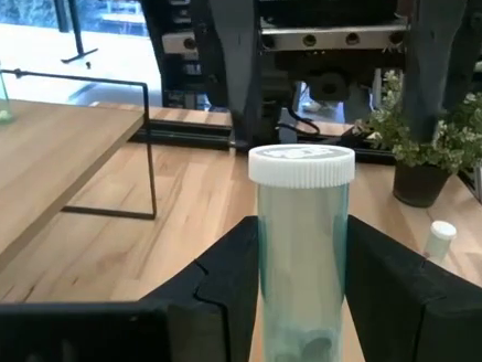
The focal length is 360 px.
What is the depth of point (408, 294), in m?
0.063
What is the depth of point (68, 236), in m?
0.431
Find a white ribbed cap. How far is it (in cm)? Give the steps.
Position in the image: (287, 166)
Opposite edges: (249, 166), (354, 166)
Size in pixels = 354 - 249 = 105 px
Physical size ≈ 2.5 cm
Distance = focal length × physical size / size in pixels = 360 × 2.5 / 105 = 8.6 cm
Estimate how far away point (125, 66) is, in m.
3.486
